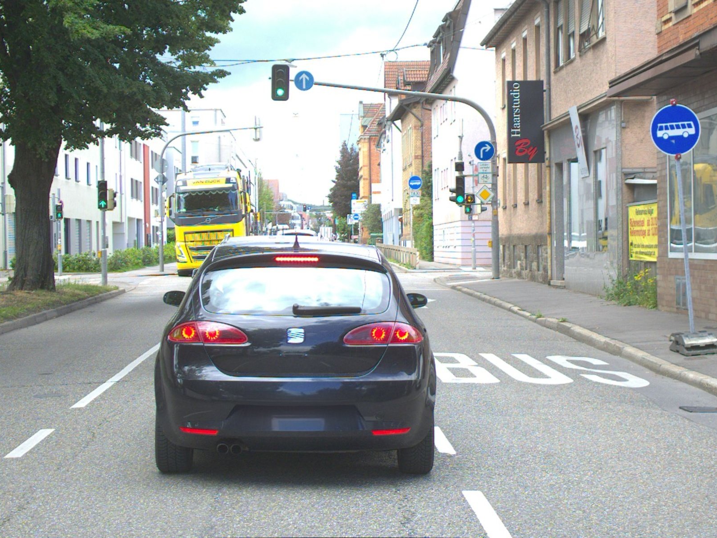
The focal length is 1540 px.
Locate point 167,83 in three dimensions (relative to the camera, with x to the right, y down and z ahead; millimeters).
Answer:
(-4246, -4091, 34027)

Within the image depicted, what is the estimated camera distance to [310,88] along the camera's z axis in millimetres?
44636

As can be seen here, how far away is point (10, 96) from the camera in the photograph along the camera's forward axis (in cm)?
3749

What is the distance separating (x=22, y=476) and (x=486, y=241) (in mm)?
50937

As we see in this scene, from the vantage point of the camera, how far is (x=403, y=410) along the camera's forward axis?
29.4 feet

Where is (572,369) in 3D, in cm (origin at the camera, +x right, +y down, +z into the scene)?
(248, 116, 1782)

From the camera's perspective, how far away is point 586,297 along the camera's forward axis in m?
31.9

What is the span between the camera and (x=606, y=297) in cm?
3136

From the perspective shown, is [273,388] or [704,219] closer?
[273,388]

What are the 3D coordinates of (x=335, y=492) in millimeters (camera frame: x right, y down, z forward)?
(-133, 1315, 9117)

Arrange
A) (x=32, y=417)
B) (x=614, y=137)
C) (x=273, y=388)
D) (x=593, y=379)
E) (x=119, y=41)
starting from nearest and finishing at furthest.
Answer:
(x=273, y=388) → (x=32, y=417) → (x=593, y=379) → (x=614, y=137) → (x=119, y=41)

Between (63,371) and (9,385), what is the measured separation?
140 cm

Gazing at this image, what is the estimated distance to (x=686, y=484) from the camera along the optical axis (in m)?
9.61

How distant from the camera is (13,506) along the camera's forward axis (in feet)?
29.0

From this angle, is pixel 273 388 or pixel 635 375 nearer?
pixel 273 388

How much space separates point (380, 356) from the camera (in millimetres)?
8985

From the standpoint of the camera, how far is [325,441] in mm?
8829

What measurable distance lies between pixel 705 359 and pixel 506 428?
612 cm

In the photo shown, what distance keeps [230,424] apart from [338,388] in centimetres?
66

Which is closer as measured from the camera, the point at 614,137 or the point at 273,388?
the point at 273,388

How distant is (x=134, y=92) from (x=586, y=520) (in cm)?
2521

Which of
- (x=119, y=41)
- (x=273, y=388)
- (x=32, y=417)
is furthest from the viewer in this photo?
(x=119, y=41)

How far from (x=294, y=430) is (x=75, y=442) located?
3202 millimetres
